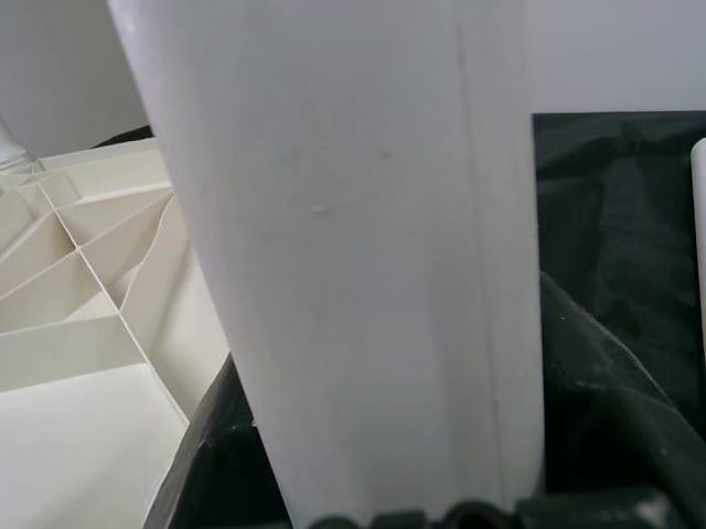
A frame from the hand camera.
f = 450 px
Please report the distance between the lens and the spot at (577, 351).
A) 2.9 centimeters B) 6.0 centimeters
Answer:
B) 6.0 centimeters
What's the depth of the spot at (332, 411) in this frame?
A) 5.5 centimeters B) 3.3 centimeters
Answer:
A) 5.5 centimeters
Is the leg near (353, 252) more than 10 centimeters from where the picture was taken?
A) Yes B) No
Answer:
B) No
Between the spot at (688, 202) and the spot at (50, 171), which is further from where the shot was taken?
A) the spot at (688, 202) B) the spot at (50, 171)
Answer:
B) the spot at (50, 171)
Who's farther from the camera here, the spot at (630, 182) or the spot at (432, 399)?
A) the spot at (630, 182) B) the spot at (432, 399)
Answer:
A) the spot at (630, 182)
